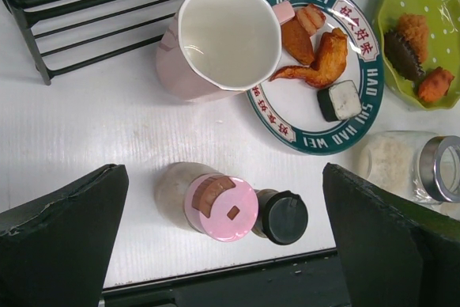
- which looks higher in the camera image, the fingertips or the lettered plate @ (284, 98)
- the lettered plate @ (284, 98)
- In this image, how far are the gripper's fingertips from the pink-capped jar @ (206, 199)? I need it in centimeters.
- 9.8 centimeters
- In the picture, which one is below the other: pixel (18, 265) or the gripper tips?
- pixel (18, 265)
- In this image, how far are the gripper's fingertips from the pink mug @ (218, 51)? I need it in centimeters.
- 19.7 centimeters
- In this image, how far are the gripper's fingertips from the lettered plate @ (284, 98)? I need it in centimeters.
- 25.3 centimeters
